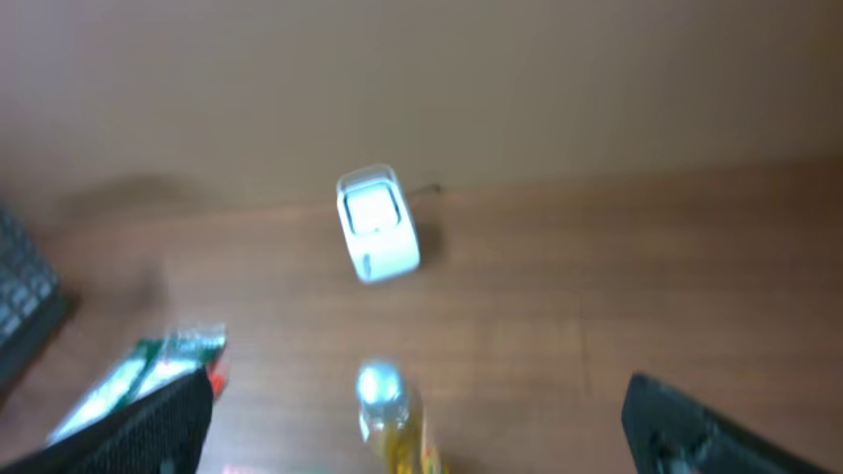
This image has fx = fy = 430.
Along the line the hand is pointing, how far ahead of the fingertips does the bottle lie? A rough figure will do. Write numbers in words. Five inches
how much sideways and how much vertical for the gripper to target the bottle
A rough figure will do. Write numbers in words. Left one inch; down six inches
